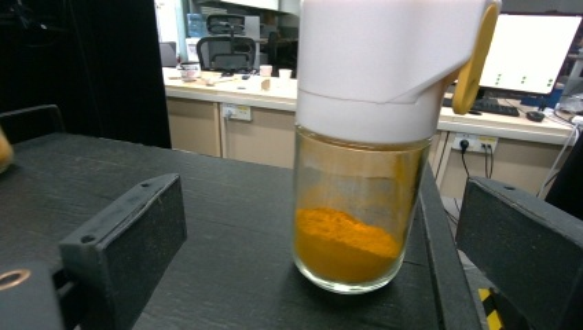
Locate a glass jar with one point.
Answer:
[354,200]

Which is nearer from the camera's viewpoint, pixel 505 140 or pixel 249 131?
pixel 505 140

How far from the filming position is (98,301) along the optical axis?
60 millimetres

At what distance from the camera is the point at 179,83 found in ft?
6.153

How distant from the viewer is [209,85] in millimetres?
1810

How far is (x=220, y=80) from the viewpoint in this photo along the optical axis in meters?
1.966

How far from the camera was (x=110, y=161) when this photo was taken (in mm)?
313

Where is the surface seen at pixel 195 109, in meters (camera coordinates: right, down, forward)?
(-0.588, -0.343, 1.841)

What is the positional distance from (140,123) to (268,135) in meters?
0.631

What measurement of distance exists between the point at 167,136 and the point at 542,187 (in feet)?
5.581

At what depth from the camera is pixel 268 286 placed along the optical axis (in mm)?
169

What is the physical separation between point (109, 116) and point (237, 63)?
1.362 meters

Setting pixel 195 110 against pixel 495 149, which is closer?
pixel 495 149

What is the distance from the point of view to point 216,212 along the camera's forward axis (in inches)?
9.12

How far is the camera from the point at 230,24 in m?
2.413

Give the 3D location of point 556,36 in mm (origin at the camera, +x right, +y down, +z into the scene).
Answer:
(1275, -619, 1433)

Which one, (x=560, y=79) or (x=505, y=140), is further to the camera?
(x=560, y=79)

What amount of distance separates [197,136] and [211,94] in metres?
0.332
